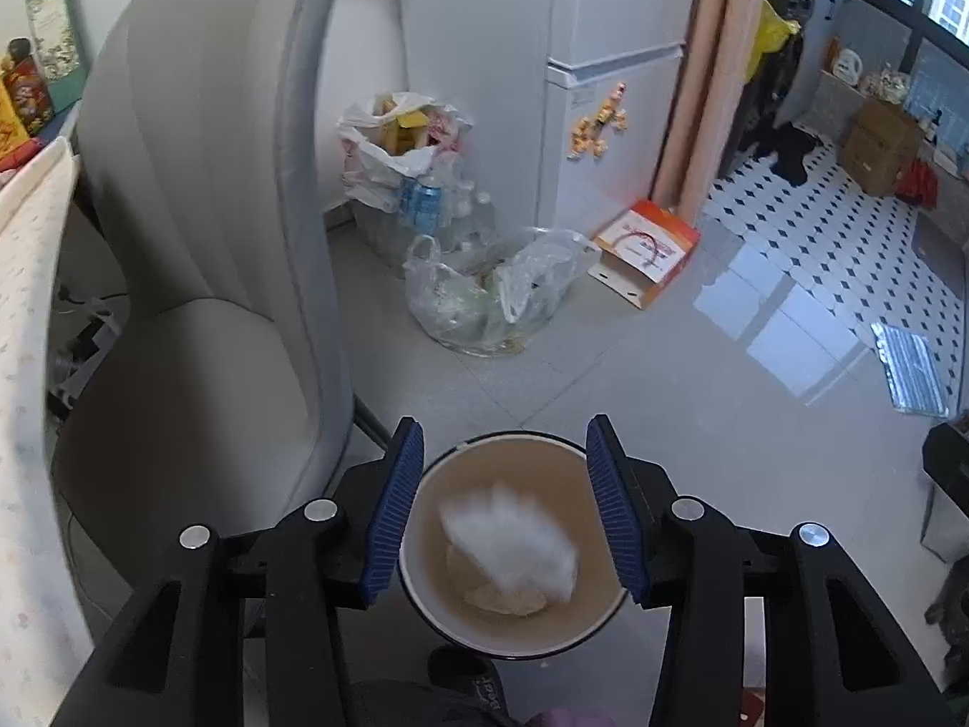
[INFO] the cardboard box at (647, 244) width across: 218 millimeters
